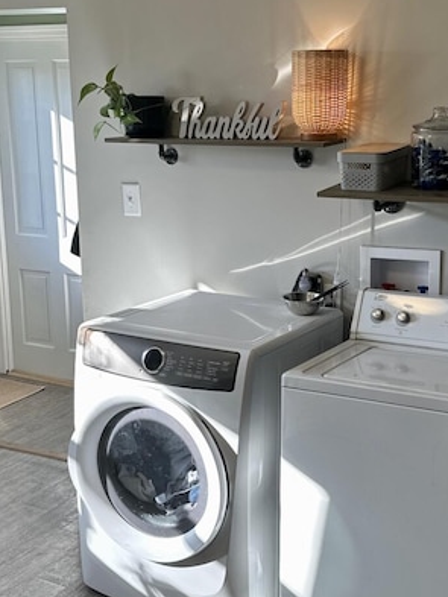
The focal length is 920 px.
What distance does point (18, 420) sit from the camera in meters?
4.62

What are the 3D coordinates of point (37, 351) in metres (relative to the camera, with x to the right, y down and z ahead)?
(-1.05, 0.30, 5.25)

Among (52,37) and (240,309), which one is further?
(52,37)

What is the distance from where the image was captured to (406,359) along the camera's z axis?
2668mm

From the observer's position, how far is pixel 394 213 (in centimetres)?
298

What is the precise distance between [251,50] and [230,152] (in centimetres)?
36

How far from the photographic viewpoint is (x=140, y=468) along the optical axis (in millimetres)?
2871

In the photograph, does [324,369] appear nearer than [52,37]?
Yes

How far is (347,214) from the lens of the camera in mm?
3077

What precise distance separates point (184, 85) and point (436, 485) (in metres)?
1.76

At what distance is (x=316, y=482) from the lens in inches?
97.2

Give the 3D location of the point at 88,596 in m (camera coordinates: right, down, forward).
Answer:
(-0.44, 0.97, 3.01)

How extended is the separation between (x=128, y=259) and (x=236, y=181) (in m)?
0.59

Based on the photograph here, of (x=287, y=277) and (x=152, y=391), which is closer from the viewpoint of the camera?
(x=152, y=391)

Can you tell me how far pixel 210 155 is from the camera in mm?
3343

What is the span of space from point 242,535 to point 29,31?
3.14m

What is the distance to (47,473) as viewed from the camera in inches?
156

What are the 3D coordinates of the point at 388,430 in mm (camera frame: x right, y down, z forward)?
(418, 337, 2331)

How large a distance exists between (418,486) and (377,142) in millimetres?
1197

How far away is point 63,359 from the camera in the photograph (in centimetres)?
514

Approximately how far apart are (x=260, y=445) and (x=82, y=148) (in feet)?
5.18

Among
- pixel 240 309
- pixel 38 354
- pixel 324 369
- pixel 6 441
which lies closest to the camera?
pixel 324 369

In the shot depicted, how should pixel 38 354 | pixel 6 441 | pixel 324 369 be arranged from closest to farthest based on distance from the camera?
pixel 324 369, pixel 6 441, pixel 38 354
